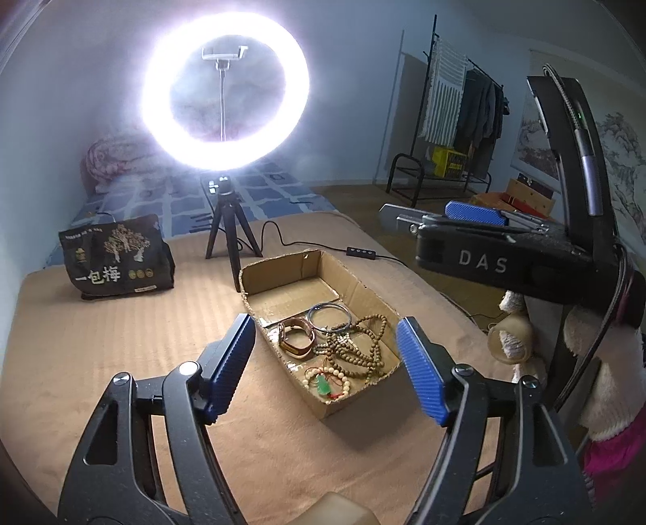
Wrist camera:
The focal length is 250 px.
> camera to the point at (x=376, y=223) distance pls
1.5 metres.
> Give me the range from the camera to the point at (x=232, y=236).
0.4 metres.
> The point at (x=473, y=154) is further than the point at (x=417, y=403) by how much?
1.7 metres.
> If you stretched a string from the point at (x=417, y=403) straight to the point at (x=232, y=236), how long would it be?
0.4 metres.
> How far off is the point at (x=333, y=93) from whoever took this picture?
1.6 metres.
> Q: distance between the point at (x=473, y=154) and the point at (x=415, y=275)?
2.2 metres.
